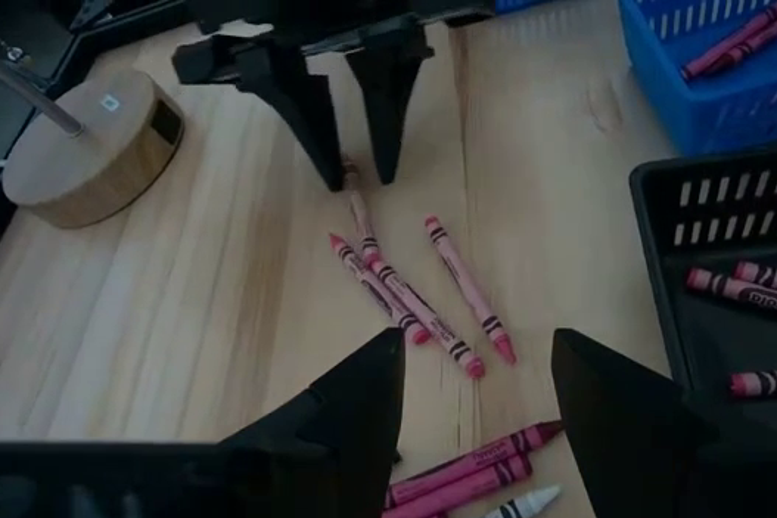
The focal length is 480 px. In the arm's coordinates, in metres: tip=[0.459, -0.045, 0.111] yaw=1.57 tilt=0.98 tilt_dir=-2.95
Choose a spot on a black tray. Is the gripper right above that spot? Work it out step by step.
Black tray: pixel (726, 338)
Where the gripper would land: (539, 461)
Gap right in the picture ≈ 0.083 m
Gap up in the picture ≈ 0.041 m
Picture right, in the arm's axes = (cos(yaw), sin(yaw)) = (cos(1.57), sin(1.57)) = (0.001, 1.000)
Picture up, in the arm's axes = (-sin(yaw), cos(yaw)) = (-1.000, 0.001)
Move = gap right × picture right + gap up × picture up = 0.083 × (0.001, 1.000) + 0.041 × (-1.000, 0.001) = (-0.041, 0.083) m
New position = tip + move = (0.459, -0.045) + (-0.041, 0.083) = (0.418, 0.038) m
Length of the move = √((-0.041)² + 0.083²) = 0.093 m
Lined up (within 0.02 m)? 0.093 ≥ 0.02, so no
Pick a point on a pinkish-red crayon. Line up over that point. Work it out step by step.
Pinkish-red crayon: pixel (510, 471)
Where the gripper would land: (539, 461)
Gap right in the picture ≈ -0.011 m
Gap up in the picture ≈ -0.004 m
Picture right, in the arm's axes = (cos(yaw), sin(yaw)) = (cos(1.57), sin(1.57)) = (0.001, 1.000)
Picture up, in the arm's axes = (-sin(yaw), cos(yaw)) = (-1.000, 0.001)
Move = gap right × picture right + gap up × picture up = -0.011 × (0.001, 1.000) + (-0.004) × (-1.000, 0.001) = (0.004, -0.011) m
New position = tip + move = (0.459, -0.045) + (0.004, -0.011) = (0.463, -0.056) m
Length of the move = √(0.004² + (-0.011)²) = 0.012 m
Lined up before moving (within 0.02 m)? 0.012 < 0.02, so yes
